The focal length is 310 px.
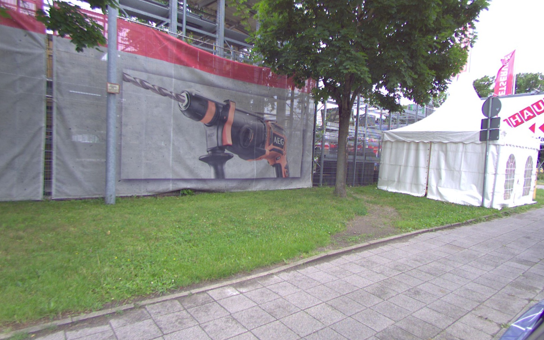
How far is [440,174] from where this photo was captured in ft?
35.3

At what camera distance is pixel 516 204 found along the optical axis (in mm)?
10199

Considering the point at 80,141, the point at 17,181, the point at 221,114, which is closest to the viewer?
the point at 17,181

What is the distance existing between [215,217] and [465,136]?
28.5 feet

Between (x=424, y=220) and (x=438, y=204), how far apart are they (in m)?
2.98

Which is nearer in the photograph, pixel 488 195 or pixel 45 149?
pixel 45 149

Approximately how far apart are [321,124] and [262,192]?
4.09 meters

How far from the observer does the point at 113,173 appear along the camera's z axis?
22.1 ft

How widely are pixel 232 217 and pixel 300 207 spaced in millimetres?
1885

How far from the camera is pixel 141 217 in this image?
18.6ft

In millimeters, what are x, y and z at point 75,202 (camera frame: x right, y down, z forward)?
(-4210, 662, 6653)

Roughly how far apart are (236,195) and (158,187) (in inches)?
79.4

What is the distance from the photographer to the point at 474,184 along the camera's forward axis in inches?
391

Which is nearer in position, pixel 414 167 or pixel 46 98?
pixel 46 98

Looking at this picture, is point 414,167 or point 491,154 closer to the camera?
point 491,154

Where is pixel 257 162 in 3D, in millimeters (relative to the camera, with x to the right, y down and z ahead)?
(-480, -231, 9879)

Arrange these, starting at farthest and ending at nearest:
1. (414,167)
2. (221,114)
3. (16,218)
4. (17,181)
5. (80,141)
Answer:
(414,167) → (221,114) → (80,141) → (17,181) → (16,218)

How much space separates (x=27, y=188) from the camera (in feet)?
20.8

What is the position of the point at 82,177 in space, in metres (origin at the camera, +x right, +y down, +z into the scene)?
(-4.24, 0.16, 6.94)

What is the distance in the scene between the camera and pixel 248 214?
6.32 meters

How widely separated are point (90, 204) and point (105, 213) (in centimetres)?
110

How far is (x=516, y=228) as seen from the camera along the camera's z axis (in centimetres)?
700

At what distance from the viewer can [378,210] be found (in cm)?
810
